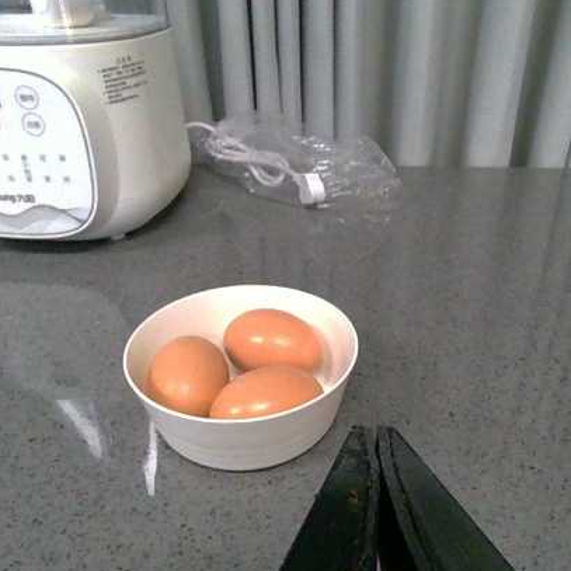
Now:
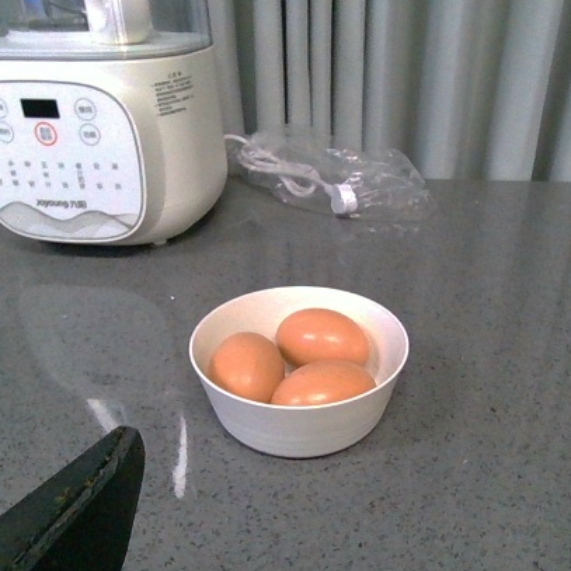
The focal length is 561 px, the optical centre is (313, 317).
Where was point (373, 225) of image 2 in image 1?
[342, 215]
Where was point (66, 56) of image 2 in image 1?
[5, 41]
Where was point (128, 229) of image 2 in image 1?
[80, 224]
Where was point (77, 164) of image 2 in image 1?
[23, 156]
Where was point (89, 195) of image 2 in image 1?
[36, 189]
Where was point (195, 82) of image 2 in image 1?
[148, 67]
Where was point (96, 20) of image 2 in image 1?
[38, 1]
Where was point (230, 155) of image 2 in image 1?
[197, 143]
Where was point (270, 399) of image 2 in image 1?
[207, 410]
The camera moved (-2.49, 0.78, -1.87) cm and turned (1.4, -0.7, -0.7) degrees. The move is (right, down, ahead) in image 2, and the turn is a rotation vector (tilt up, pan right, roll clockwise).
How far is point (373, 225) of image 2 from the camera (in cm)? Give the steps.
In image 1: (342, 215)
Lens distortion: small
With the camera's turn undone = (342, 215) rotated by (-1.4, 0.7, 0.7) degrees = (350, 229)
Shift in x = 350 - 373 = -23 px
Pixels from centre = 350 - 313 = 37 px
Depth = (focal length × move right - pixels from centre × move ahead) / shift = (561 × (-2.49) - 37 × (-1.87)) / (-23) = (-1396.89 - (-69.19)) / (-23) = -1327.7 / (-23) = 57.7 cm
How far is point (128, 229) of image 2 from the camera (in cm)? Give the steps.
In image 1: (80, 224)
Lens distortion: small
With the camera's turn undone = (80, 224) rotated by (-1.4, 0.7, 0.7) degrees = (90, 236)
Shift in x = 90 - 128 = -38 px
Pixels from centre = 90 - 313 = -223 px
Depth = (focal length × move right - pixels from centre × move ahead) / shift = (561 × (-2.49) - (-223) × (-1.87)) / (-38) = (-1396.89 - 417.01) / (-38) = -1813.9 / (-38) = 47.7 cm
